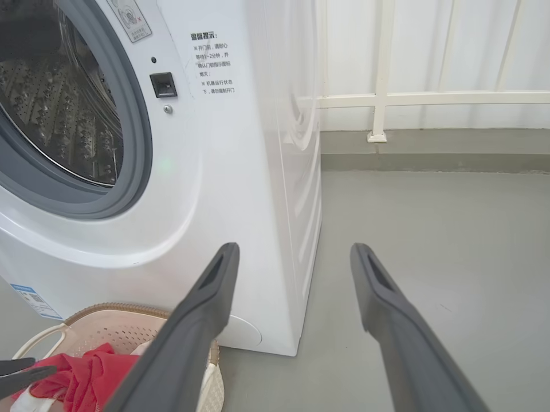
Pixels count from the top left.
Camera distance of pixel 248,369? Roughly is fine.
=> 48 cm.
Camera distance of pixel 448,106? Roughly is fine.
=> 106 cm.
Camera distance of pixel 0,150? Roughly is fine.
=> 40 cm.
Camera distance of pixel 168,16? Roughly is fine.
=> 21 cm.
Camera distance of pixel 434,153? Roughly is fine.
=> 98 cm.
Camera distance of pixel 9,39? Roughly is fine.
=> 44 cm.
